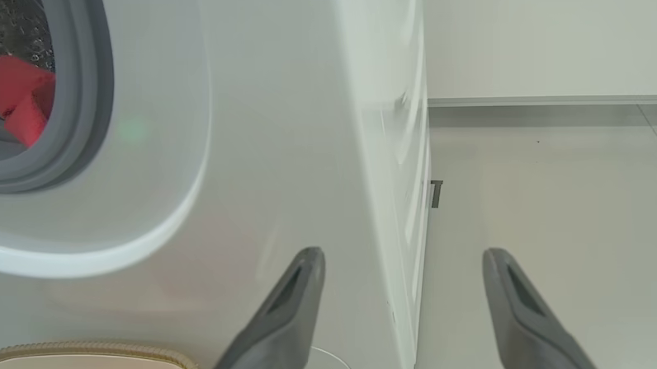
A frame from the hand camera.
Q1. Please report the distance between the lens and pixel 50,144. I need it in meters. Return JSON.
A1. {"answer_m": 0.307}

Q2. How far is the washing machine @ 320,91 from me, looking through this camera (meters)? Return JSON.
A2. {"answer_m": 0.225}

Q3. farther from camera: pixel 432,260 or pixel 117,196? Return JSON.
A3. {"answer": "pixel 432,260"}

